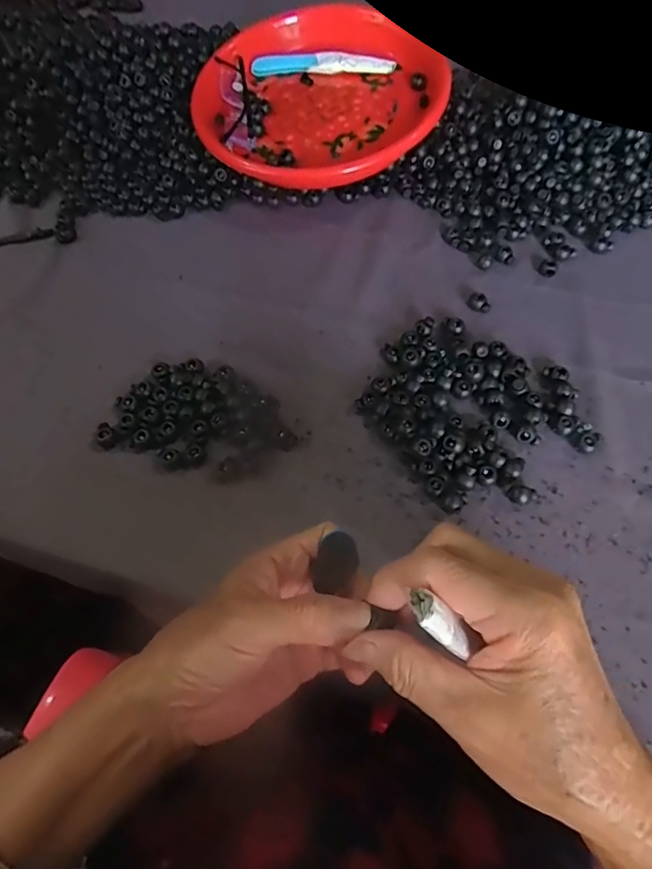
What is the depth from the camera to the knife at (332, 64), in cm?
55.9
